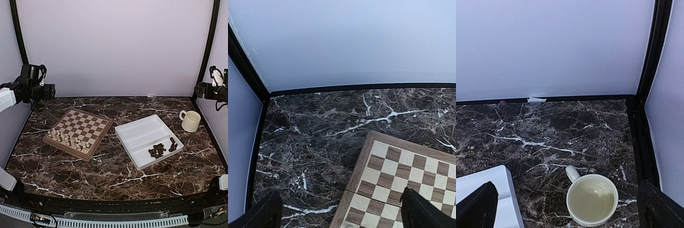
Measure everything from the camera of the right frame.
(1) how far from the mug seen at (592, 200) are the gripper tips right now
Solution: roughly 0.219 meters
